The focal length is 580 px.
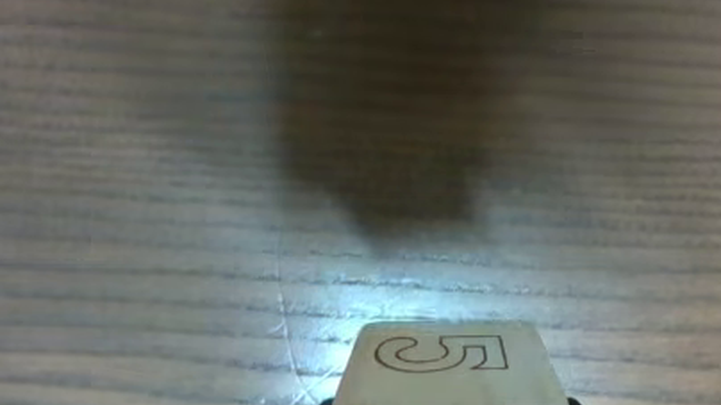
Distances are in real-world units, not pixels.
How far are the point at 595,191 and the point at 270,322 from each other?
0.086 metres

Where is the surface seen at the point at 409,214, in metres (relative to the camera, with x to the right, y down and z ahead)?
(0.012, 0.003, 0.140)

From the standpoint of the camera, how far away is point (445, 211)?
0.139 m

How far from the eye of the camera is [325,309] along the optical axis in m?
0.145

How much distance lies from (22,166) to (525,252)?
0.118 meters

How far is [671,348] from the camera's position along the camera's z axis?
0.143 metres

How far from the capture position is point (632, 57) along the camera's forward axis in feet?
0.425

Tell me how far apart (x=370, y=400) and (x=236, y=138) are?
0.269 feet

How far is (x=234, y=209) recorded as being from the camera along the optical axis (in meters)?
0.141

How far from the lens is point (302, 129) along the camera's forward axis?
5.39 inches

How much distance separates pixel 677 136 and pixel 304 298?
9.9 centimetres

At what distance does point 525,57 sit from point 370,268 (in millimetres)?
62

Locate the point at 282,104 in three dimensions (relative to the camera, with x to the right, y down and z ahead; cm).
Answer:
(-1.7, -2.2, 13.6)

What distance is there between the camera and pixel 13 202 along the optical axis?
143mm

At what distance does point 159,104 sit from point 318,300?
0.058 metres

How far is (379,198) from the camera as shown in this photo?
139 millimetres

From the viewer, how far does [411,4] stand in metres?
0.130

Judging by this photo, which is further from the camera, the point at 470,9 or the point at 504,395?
the point at 470,9

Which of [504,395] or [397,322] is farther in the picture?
[397,322]

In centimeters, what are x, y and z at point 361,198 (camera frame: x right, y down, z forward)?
(0.1, -0.1, 13.9)
